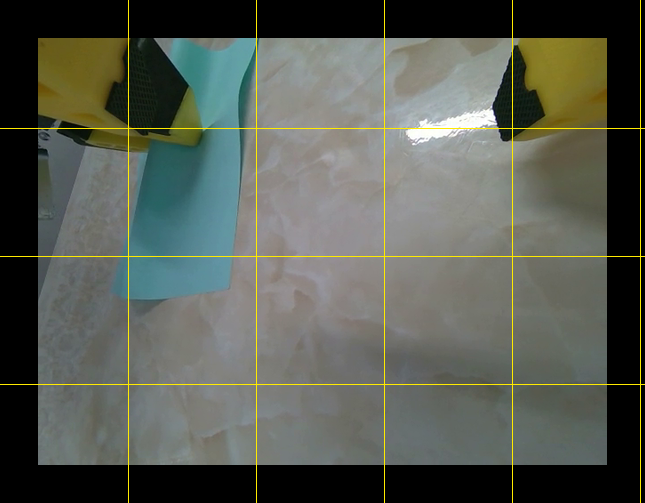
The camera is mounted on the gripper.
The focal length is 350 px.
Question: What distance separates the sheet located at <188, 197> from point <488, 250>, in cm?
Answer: 20.9 cm.

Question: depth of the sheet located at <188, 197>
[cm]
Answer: 24.7 cm.

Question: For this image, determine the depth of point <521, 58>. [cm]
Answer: 8.5 cm.

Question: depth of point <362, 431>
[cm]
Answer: 11.5 cm.

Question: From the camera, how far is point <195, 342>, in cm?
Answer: 19.5 cm.

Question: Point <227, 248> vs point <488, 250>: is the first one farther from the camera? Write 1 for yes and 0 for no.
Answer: 1

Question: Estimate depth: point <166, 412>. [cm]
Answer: 19.8 cm.

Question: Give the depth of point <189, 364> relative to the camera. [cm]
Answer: 19.4 cm.

